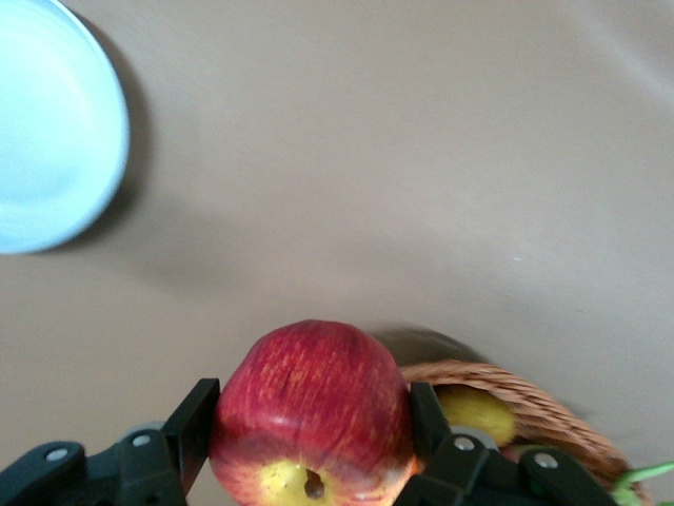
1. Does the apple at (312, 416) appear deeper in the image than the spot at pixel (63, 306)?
no
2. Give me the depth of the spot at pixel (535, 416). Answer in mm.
352 mm
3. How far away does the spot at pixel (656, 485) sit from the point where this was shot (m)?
0.426 m
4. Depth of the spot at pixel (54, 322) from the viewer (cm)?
35.1 cm
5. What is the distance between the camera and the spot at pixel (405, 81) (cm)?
32.9 cm
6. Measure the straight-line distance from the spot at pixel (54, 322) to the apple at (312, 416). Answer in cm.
33.3 cm
